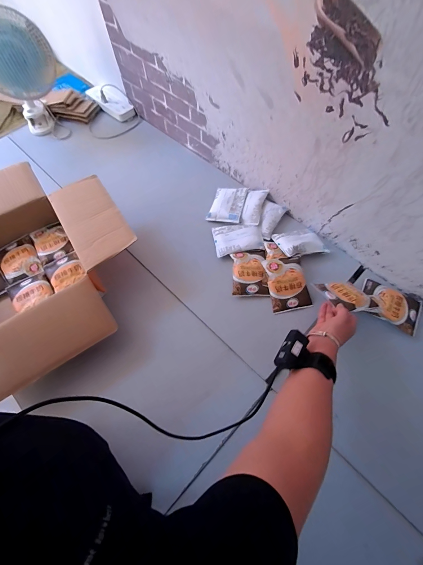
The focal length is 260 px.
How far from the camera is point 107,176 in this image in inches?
37.31

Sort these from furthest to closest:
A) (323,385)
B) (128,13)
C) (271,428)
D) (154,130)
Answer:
(154,130), (128,13), (323,385), (271,428)

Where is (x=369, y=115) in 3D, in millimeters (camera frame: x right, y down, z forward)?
(271, -285, 446)

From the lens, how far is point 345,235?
0.66m

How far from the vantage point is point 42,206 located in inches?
26.40

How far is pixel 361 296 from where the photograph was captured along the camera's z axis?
22.57 inches

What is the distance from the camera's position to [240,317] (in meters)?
0.63

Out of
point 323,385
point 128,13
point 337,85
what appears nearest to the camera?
point 323,385

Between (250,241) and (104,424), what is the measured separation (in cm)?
51.3

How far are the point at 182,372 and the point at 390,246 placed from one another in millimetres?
543

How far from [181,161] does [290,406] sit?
82.5cm

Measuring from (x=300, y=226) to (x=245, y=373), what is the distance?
1.427 ft

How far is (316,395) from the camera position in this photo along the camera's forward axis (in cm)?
37.7

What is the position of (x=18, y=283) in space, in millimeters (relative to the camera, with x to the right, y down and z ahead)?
(-480, 1, 650)

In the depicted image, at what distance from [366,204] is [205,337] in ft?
1.51

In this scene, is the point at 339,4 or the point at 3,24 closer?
the point at 339,4

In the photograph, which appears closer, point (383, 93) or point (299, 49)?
point (383, 93)

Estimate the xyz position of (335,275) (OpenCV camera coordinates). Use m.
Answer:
(0.324, -0.018, 0.678)

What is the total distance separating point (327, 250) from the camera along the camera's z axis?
2.211ft

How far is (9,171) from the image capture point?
693 mm

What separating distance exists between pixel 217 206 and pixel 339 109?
362 millimetres

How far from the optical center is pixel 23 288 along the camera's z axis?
2.107 feet

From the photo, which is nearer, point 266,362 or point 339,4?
point 339,4
